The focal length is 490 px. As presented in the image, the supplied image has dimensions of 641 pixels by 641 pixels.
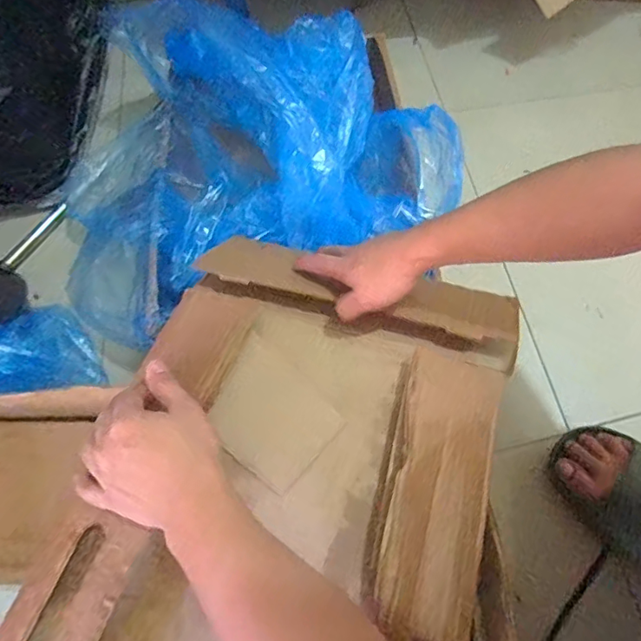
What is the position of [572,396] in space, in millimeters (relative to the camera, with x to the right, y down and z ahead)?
(356, 105, 675)

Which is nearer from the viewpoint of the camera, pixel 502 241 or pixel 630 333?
pixel 502 241

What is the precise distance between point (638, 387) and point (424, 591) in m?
0.453

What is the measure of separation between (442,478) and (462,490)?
2.6 cm

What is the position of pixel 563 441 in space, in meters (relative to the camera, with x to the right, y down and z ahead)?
(0.312, 0.152, 0.625)

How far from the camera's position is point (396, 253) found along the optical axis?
18.62 inches

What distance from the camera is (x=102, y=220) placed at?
28.43 inches

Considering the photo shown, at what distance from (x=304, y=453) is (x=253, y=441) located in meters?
0.051

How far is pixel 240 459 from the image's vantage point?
526 mm

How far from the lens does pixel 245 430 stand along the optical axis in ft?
1.753

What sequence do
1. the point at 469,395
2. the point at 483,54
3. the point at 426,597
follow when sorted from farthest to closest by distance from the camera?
the point at 483,54 > the point at 469,395 > the point at 426,597

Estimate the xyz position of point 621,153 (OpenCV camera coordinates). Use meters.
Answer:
(0.234, -0.128, 0.335)

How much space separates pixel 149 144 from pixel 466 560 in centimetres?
69.2

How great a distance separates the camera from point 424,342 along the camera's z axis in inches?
21.77

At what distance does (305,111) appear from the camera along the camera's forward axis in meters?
0.716

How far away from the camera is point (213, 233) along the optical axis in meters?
0.728

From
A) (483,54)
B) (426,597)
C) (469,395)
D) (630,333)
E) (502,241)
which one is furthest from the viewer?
(483,54)

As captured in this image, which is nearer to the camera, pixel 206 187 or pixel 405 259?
pixel 405 259

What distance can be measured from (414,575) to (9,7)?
0.911 meters

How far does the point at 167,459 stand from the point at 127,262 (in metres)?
0.352

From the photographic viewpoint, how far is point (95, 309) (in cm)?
67.9

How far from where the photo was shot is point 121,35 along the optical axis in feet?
2.402

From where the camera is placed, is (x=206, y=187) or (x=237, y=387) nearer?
(x=237, y=387)
